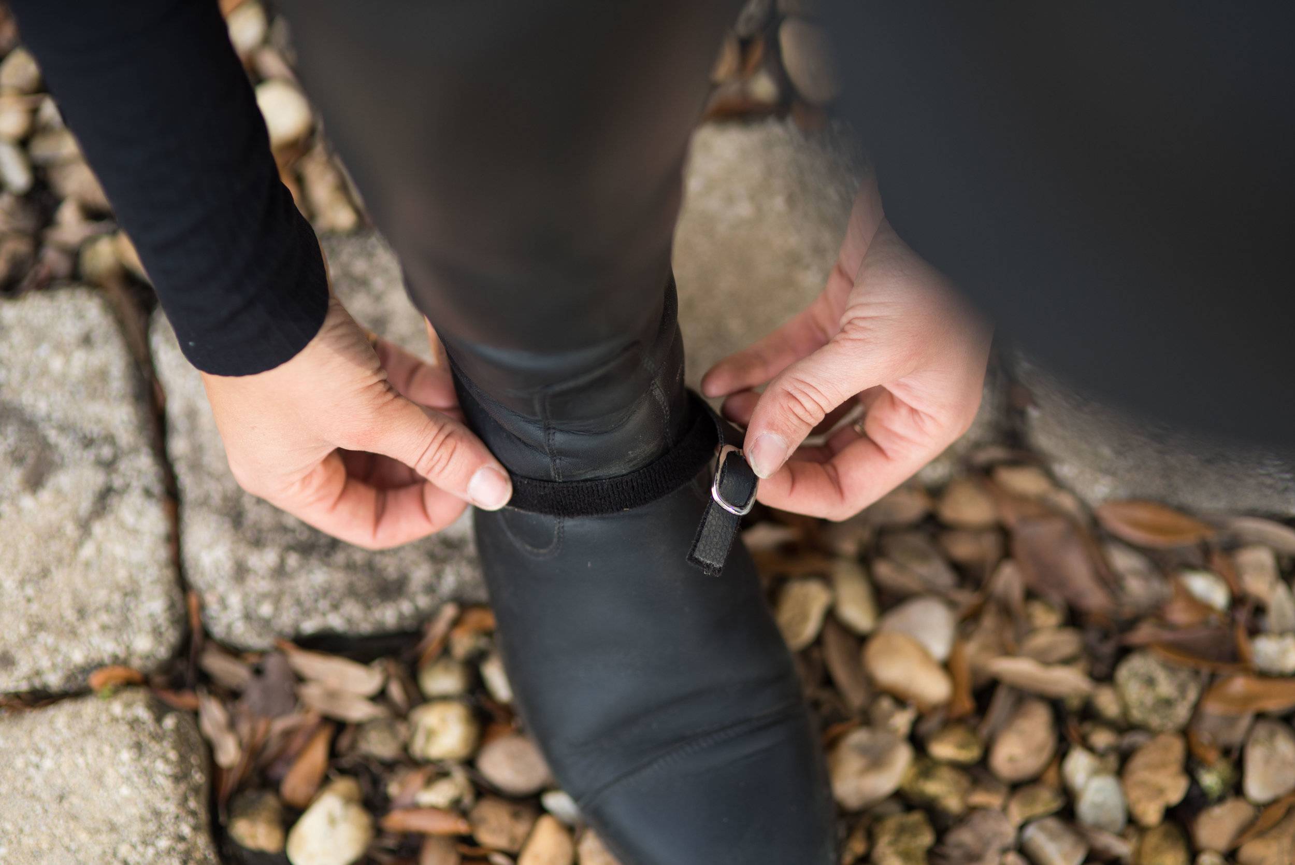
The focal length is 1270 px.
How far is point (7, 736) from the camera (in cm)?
52.0
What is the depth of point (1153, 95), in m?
0.304
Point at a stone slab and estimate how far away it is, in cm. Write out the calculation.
Pixel: (283, 549)
Edge pixels: (306, 635), (325, 238)
Span in the image = sqrt((325 - 306)^2 + (635 - 238)^2) = 397 px
True span ≈ 17.9 cm
Depth = focal length * true span / span in the image = 1270 * 17.9 / 397 = 57.3 cm
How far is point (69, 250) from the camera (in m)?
0.636
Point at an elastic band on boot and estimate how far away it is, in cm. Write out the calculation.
Pixel: (663, 484)
Edge pixels: (508, 502), (757, 479)
Span in the image = sqrt((757 - 508)^2 + (502 - 479)^2) = 250 px
True span ≈ 9.2 cm
Depth = focal length * true span / span in the image = 1270 * 9.2 / 250 = 46.7 cm
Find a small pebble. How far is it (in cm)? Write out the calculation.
Pixel: (907, 669)
Edge pixels: (868, 641), (948, 700)
Span in the image = sqrt((948 - 868)^2 + (700 - 641)^2) = 99 px
True span ≈ 4.3 cm
Depth = focal length * true span / span in the image = 1270 * 4.3 / 99 = 55.2 cm
